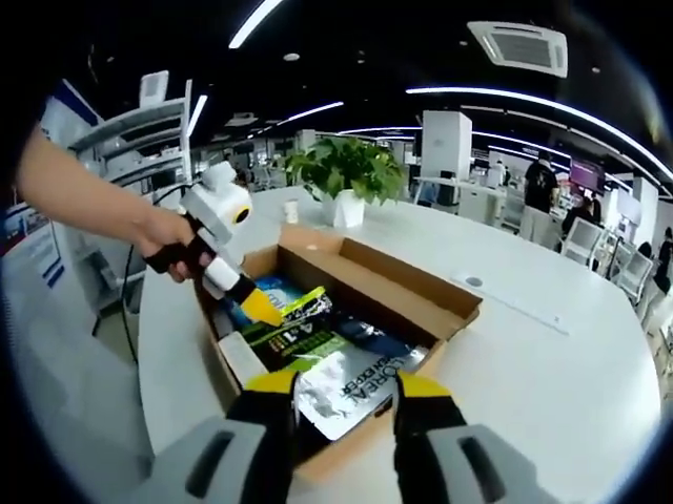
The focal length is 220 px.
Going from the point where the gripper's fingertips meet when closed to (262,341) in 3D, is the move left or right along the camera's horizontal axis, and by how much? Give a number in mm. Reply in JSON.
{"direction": "left", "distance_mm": 94}

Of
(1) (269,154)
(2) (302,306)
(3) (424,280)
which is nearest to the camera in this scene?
(2) (302,306)

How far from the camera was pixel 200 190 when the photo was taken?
0.194 meters

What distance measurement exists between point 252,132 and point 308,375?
7.213m

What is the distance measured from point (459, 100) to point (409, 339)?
5666mm

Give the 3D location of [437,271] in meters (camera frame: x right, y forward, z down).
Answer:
(0.202, 0.458, 0.002)

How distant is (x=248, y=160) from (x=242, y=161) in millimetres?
195

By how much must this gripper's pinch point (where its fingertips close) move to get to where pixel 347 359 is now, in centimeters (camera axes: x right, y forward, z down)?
(-1.0, 5.0, 2.0)

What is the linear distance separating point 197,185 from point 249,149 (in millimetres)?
6899

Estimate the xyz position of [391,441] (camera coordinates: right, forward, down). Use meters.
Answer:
(0.044, 0.163, 0.164)

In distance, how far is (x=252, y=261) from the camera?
0.328 metres

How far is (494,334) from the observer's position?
0.281 metres

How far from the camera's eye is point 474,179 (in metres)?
4.172

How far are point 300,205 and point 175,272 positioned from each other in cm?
90.9

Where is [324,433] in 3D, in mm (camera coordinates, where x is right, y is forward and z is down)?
(-13, 111, 102)

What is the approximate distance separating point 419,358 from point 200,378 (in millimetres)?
257

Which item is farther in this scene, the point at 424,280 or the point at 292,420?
the point at 424,280

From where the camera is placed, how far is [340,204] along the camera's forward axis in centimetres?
66.6

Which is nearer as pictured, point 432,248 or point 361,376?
point 361,376

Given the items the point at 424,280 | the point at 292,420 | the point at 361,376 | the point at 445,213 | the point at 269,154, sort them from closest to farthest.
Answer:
the point at 292,420
the point at 361,376
the point at 424,280
the point at 445,213
the point at 269,154

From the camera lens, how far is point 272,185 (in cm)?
519.4

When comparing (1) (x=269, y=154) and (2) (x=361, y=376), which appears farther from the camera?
(1) (x=269, y=154)

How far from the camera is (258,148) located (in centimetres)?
559.8

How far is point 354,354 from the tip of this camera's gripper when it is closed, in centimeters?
5.9

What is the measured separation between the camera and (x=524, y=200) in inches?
79.96

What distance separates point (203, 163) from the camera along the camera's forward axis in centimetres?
485.2

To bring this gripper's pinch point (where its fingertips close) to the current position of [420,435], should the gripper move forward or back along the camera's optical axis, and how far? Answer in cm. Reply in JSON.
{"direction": "back", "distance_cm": 7.2}
